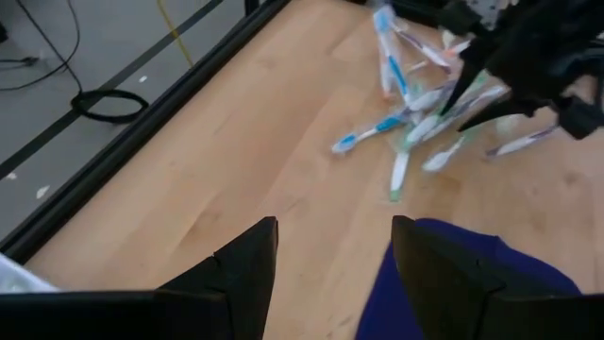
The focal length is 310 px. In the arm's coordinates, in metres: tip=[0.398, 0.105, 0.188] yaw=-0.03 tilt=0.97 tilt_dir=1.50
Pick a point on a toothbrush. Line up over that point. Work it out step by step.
Toothbrush: pixel (529, 140)
Where the gripper would land: (303, 322)
Error right in the image: about 0.278 m
Error up in the image: about 0.201 m
Image right, in the arm's axes = (cos(yaw), sin(yaw)) = (cos(-0.03), sin(-0.03)) = (1.000, -0.030)
Image up, in the arm's axes = (-sin(yaw), cos(yaw)) = (0.030, 1.000)
Move = error right * image right + error up * image up = 0.278 * (1.000, -0.030) + 0.201 * (0.030, 1.000) = (0.284, 0.193) m
Goal = tip + move = (0.398, 0.105) + (0.284, 0.193) = (0.682, 0.298) m
Distance to move = sqrt(0.284^2 + 0.193^2) = 0.343 m
Lined up already (within 0.02 m)? 0.343 >= 0.02, so no
